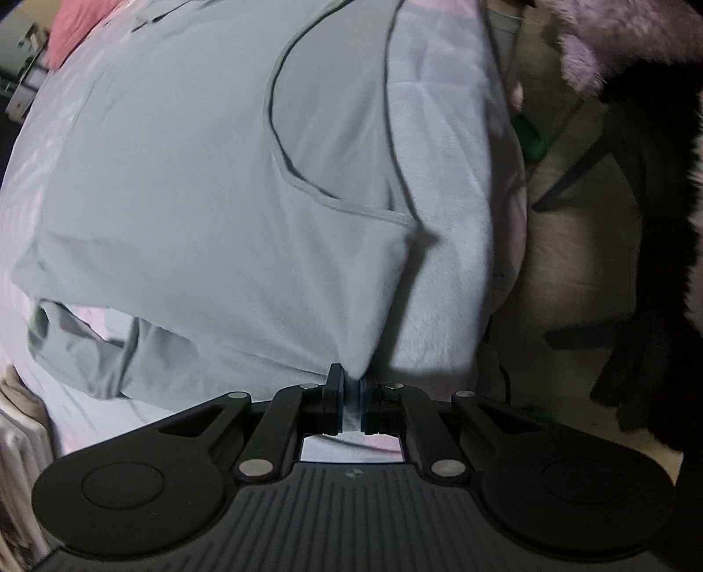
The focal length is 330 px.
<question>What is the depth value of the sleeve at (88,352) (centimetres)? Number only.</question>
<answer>20.9</answer>
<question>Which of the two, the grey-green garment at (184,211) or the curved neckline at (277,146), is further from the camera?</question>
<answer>grey-green garment</answer>
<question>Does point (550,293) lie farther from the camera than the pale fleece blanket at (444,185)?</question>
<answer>yes</answer>
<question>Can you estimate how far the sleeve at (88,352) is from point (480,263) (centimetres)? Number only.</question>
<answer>30.0</answer>
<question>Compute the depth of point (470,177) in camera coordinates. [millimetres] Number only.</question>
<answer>127</answer>
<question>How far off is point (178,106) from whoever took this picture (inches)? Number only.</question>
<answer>8.0</answer>
